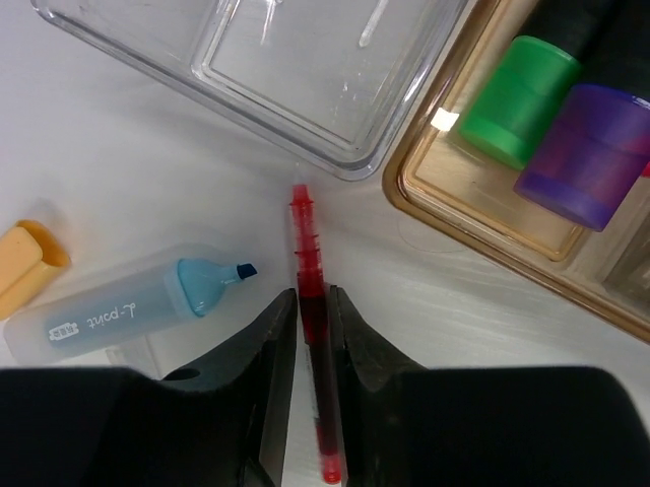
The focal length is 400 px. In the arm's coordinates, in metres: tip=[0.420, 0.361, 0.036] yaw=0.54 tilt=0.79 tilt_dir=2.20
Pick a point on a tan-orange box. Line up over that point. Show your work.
Tan-orange box: at (457, 217)
Spot straight below the gripper: (312, 298)
Gap right in the image ≈ 0.052 m
Gap up in the image ≈ 0.029 m
Image right, in the arm's axes = (cos(yaw), sin(yaw)) = (cos(0.54), sin(0.54)) = (0.858, 0.514)
Image up, in the arm's axes = (-sin(yaw), cos(yaw)) = (-0.514, 0.858)
Move = gap right × image right + gap up × image up = 0.052 × (0.858, 0.514) + 0.029 × (-0.514, 0.858) = (0.030, 0.052) m
New position = tip + move = (0.420, 0.361) + (0.030, 0.052) = (0.450, 0.413) m
Distance to move = √(0.030² + 0.052²) = 0.060 m
Lined up already (within 0.02 m)? 0.060 ≥ 0.02, so no
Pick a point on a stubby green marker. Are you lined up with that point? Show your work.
Stubby green marker: at (518, 85)
Spot straight below the gripper: (312, 298)
Gap right in the image ≈ 0.067 m
Gap up in the image ≈ 0.068 m
Image right, in the arm's axes = (cos(yaw), sin(yaw)) = (cos(0.54), sin(0.54)) = (0.858, 0.514)
Image up, in the arm's axes = (-sin(yaw), cos(yaw)) = (-0.514, 0.858)
Move = gap right × image right + gap up × image up = 0.067 × (0.858, 0.514) + 0.068 × (-0.514, 0.858) = (0.023, 0.093) m
New position = tip + move = (0.420, 0.361) + (0.023, 0.093) = (0.443, 0.454) m
Distance to move = √(0.023² + 0.093²) = 0.096 m
Lined up (within 0.02 m)? 0.096 ≥ 0.02, so no
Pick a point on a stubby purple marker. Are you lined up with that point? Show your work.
Stubby purple marker: at (589, 152)
Spot straight below the gripper: (312, 298)
Gap right in the image ≈ 0.082 m
Gap up in the image ≈ 0.047 m
Image right, in the arm's axes = (cos(yaw), sin(yaw)) = (cos(0.54), sin(0.54)) = (0.858, 0.514)
Image up, in the arm's axes = (-sin(yaw), cos(yaw)) = (-0.514, 0.858)
Move = gap right × image right + gap up × image up = 0.082 × (0.858, 0.514) + 0.047 × (-0.514, 0.858) = (0.046, 0.082) m
New position = tip + move = (0.420, 0.361) + (0.046, 0.082) = (0.466, 0.443) m
Distance to move = √(0.046² + 0.082²) = 0.094 m
Lined up (within 0.02 m)? 0.094 ≥ 0.02, so no
